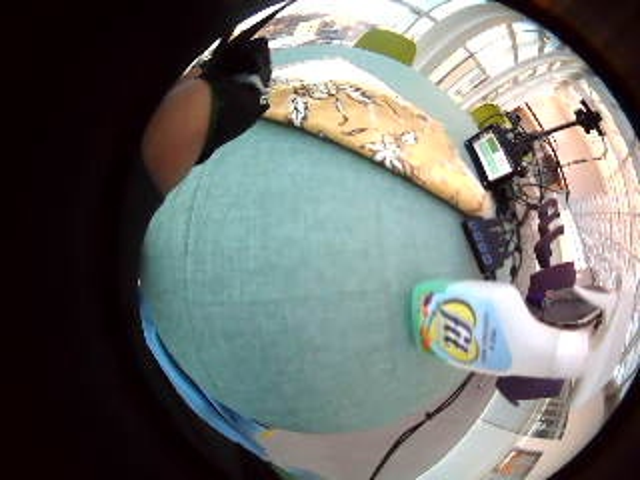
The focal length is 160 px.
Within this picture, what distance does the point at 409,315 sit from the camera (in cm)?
15.8

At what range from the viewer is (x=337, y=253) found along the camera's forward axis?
143 mm

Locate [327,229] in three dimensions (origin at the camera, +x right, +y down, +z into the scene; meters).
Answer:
(-0.043, -0.012, 0.143)

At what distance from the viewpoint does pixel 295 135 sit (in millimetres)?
145

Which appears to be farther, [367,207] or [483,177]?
[483,177]

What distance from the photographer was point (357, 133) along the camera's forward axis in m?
0.160

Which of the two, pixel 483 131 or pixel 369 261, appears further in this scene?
pixel 483 131

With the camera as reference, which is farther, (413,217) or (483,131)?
(483,131)

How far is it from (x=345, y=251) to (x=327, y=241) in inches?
0.73

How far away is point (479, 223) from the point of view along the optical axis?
22.5 cm

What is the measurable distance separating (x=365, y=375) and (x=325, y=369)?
4.0cm

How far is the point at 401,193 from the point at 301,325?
171 millimetres

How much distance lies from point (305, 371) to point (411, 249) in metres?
0.162

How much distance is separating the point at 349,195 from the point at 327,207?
0.087 feet

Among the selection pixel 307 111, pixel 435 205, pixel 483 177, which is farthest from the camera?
pixel 483 177

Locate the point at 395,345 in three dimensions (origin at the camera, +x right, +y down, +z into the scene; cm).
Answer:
(2.0, 10.3, 14.3)

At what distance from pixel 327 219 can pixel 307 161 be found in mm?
68

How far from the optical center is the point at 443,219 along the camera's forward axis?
0.204 metres

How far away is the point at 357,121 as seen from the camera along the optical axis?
0.162m

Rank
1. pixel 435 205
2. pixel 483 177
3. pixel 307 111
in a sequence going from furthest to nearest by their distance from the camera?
pixel 483 177, pixel 435 205, pixel 307 111

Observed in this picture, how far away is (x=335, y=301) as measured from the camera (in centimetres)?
13.3

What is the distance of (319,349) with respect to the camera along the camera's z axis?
0.117m

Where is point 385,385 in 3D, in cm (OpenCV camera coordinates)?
(1.0, 14.9, 12.8)
